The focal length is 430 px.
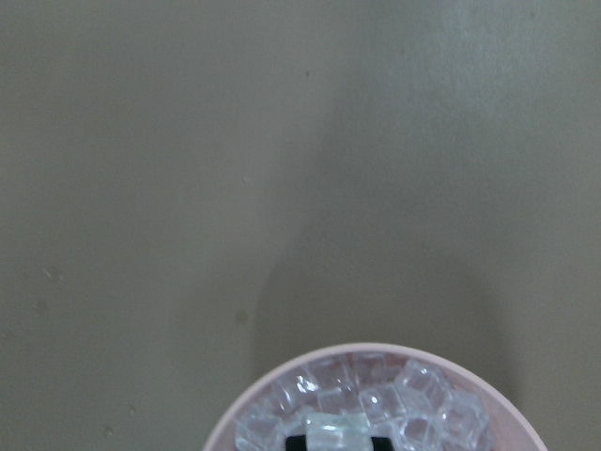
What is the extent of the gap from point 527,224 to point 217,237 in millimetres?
235

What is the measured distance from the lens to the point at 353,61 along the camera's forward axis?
340mm

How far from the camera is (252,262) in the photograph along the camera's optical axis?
337 mm

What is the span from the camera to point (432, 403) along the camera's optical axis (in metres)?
0.26

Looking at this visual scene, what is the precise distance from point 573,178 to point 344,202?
0.558 feet

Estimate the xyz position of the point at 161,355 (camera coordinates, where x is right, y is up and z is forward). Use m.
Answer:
(-0.109, -0.103, 0.339)

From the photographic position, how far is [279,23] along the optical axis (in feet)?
1.14

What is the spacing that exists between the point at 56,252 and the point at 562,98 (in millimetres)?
412

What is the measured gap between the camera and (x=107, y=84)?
35.5 centimetres

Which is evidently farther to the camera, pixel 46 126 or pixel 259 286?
pixel 46 126

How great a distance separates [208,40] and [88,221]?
0.573ft

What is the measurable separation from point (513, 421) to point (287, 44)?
299 mm

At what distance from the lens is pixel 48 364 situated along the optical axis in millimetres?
346

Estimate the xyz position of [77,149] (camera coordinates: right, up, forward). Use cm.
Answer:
(-18.3, 6.1, 35.4)

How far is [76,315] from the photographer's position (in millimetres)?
346

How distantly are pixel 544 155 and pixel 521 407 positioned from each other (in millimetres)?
186

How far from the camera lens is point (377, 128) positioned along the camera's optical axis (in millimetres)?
335

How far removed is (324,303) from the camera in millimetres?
331

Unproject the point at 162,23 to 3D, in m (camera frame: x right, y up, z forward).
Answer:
(-0.113, 0.164, 0.354)

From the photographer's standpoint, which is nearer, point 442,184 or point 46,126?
point 442,184

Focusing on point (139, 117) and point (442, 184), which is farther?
point (139, 117)
